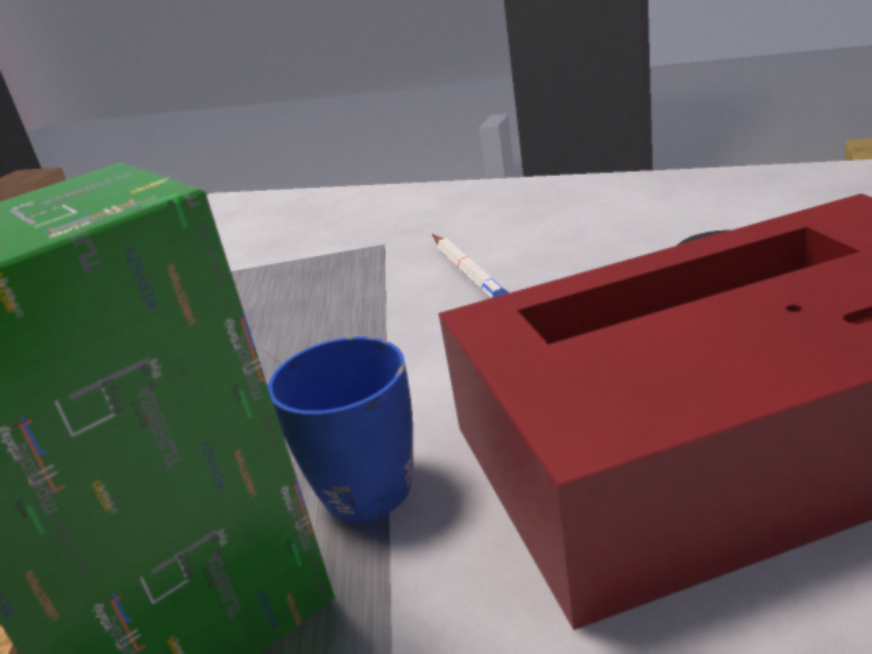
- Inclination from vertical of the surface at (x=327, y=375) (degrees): 3 degrees
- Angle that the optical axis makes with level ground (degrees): 29 degrees
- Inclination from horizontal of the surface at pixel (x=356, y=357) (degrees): 88 degrees
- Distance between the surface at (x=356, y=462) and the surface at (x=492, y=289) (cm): 16.1 centimetres
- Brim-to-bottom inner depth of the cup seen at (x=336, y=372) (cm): 4.6 centimetres
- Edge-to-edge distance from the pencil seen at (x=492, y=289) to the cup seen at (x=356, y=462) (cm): 11.2 centimetres
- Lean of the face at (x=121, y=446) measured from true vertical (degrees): 0 degrees
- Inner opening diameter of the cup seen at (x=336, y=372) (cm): 4.3 centimetres
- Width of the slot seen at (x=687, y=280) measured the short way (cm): 2.7 centimetres
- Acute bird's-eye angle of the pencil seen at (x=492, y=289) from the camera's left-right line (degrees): 70 degrees
